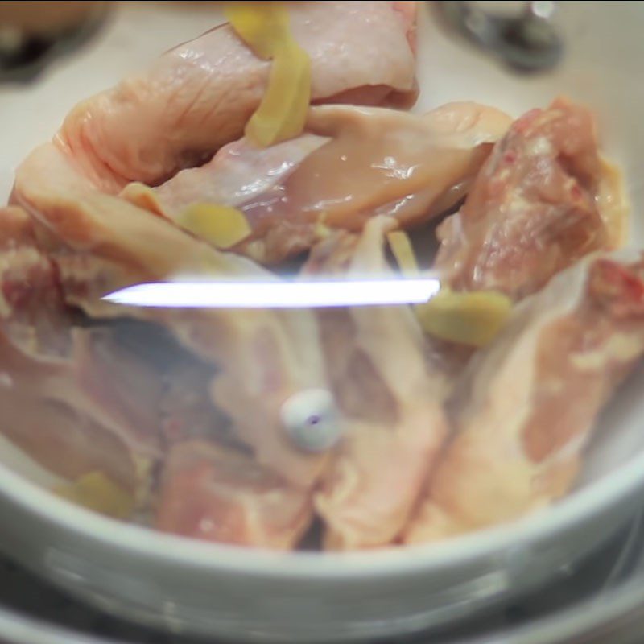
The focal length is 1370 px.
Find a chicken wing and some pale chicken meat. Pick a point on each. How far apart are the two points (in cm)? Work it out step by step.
Chicken wing: pixel (531, 207), depth ~ 32.7 cm
Pale chicken meat: pixel (339, 173), depth ~ 34.2 cm
Gap in the image plane ~ 4.7 cm
Depth gap = 34.2 - 32.7 = 1.5 cm
Straight-line distance = sqrt(gap in the image plane**2 + depth gap**2) = sqrt(4.7**2 + 1.5**2) = 4.9 cm
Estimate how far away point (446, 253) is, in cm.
32.4
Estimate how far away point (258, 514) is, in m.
0.290
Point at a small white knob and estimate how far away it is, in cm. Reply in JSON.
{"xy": [312, 420], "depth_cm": 29.8}
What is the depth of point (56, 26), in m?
0.404
